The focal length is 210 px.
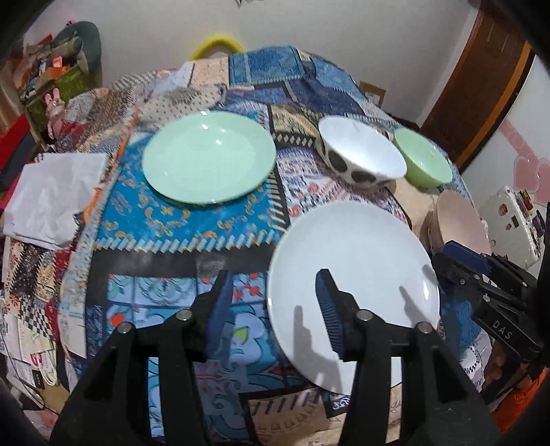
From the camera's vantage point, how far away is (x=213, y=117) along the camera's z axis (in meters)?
0.301

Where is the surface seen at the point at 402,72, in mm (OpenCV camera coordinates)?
(1139, -1354, 1288)

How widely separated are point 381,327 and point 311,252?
12.8 cm

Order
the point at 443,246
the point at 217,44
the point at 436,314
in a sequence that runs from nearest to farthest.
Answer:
the point at 436,314 < the point at 443,246 < the point at 217,44

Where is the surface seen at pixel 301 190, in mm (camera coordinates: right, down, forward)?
(29, -36, 240)

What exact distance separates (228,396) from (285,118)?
1.199ft

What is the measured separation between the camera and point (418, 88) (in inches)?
56.24

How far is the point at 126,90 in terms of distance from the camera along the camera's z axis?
584 mm

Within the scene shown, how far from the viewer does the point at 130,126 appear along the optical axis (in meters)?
0.416

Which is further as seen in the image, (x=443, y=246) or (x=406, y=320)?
(x=443, y=246)

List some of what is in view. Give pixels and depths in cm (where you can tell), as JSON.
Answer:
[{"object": "green bowl", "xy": [422, 161], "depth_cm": 35.5}, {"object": "brown door", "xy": [481, 79]}, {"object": "white folded cloth", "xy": [51, 191]}, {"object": "mint green plate", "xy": [209, 158], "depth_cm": 27.0}, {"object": "white plate", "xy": [354, 274], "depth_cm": 19.5}, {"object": "white case", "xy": [512, 223]}]

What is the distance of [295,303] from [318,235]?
7.0 centimetres

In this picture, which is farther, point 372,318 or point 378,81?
point 378,81

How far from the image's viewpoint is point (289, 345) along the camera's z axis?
0.459ft

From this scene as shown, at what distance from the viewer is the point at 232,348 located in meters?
0.155

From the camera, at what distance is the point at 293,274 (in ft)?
0.579

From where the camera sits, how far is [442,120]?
4.789 feet

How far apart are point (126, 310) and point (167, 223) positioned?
0.103 m
